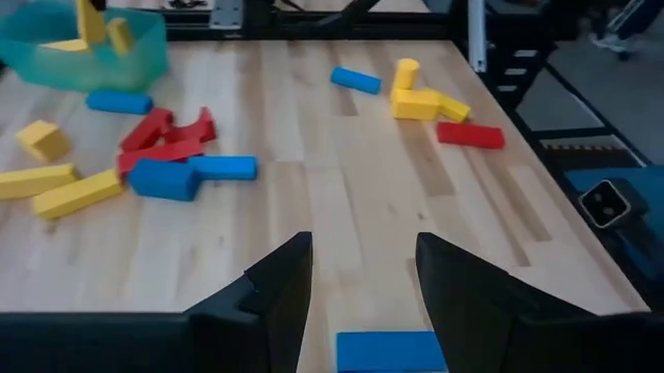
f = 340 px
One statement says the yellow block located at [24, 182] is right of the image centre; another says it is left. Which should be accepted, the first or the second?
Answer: The second.
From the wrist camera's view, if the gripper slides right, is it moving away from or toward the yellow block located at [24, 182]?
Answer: Away from.
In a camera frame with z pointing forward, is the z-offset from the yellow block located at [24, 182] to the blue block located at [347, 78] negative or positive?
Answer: Positive.
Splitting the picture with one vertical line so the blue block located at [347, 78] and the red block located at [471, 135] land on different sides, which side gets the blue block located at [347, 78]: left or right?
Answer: Left.
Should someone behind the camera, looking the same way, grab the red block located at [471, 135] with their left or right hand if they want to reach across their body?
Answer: Left.
